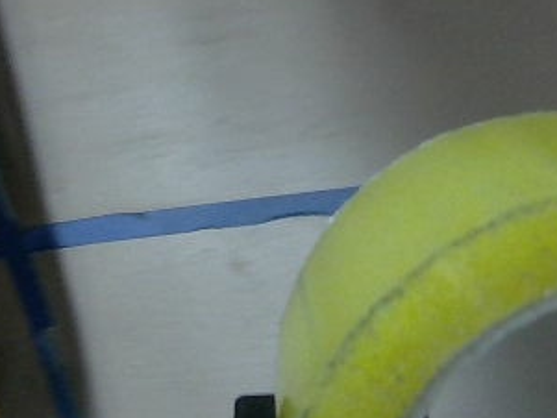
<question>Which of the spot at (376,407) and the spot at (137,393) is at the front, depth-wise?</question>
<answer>The spot at (376,407).</answer>
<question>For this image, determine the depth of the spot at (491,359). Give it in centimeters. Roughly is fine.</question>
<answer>Approx. 32 centimeters.</answer>
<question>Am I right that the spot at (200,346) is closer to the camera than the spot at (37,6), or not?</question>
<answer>No.</answer>
